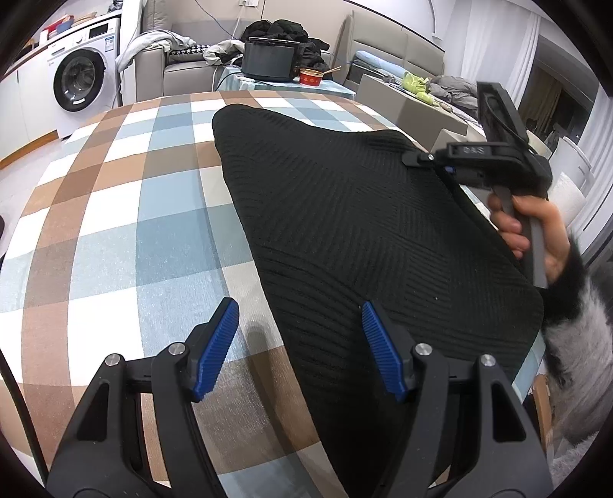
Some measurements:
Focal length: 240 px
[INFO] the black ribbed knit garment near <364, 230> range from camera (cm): 18.7
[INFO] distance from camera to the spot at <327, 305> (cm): 13.5
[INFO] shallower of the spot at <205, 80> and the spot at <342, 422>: spot at <342, 422>
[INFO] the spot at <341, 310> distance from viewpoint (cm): 13.6
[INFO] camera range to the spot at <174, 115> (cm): 32.0
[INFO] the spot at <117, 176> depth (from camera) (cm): 21.0
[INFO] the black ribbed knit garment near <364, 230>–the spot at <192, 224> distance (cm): 14.4
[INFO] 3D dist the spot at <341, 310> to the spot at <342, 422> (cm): 6.8
